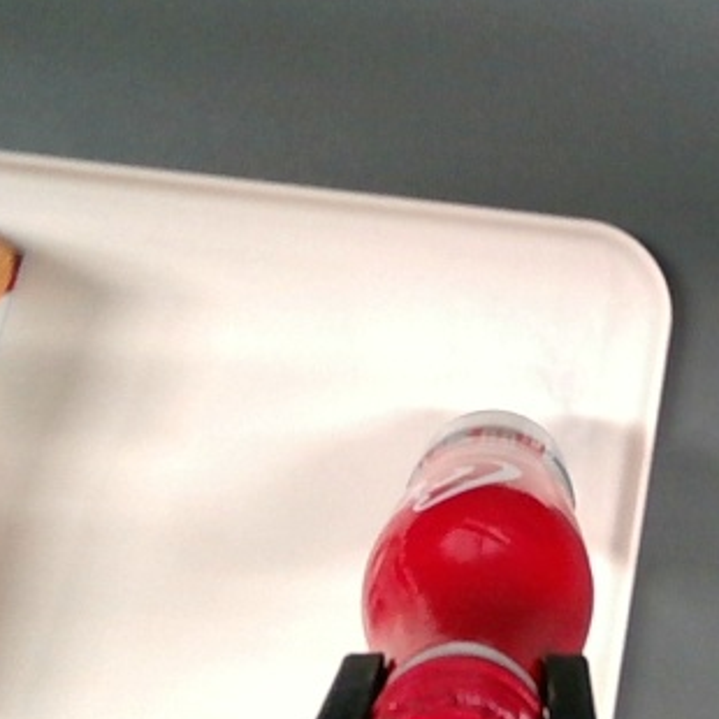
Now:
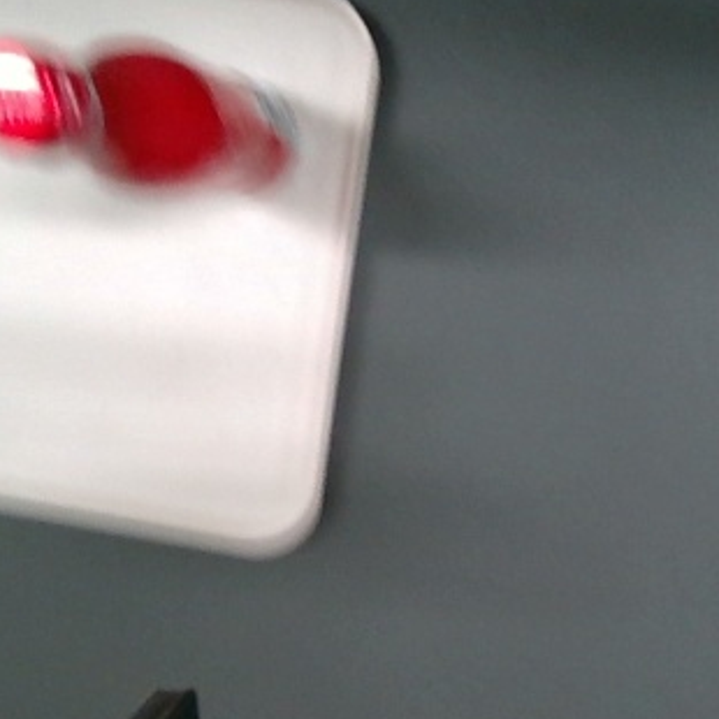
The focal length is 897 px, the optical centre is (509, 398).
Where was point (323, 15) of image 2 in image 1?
[607, 258]
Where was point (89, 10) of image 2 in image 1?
[329, 262]
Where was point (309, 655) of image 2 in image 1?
out of view
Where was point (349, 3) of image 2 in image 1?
[638, 244]
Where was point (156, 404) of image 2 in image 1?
hidden
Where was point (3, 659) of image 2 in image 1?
out of view
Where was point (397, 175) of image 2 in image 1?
[694, 439]
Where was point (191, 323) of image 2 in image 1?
hidden
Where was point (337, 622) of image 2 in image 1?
out of view
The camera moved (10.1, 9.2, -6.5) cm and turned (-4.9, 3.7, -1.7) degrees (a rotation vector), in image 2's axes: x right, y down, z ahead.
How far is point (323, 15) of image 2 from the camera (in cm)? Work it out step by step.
In image 1: (607, 258)
Lens distortion: small
Without the rotation = (607, 258) rotated by (4.9, -3.7, 1.7) degrees = (555, 181)
Disparity in x = 555 - 323 = 232 px
Pixels from centre = 555 - 509 = 46 px
Depth = (focal length * move right - pixels from centre * move ahead) / disparity = (897 * 10.1 - 46 * (-6.5)) / 232 = (9059.7 - (-299)) / 232 = 9358.7 / 232 = 40.3 cm
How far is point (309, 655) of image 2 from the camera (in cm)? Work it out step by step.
In image 1: out of view, so can't triangulate
Estimated depth ≈ 46.5 cm
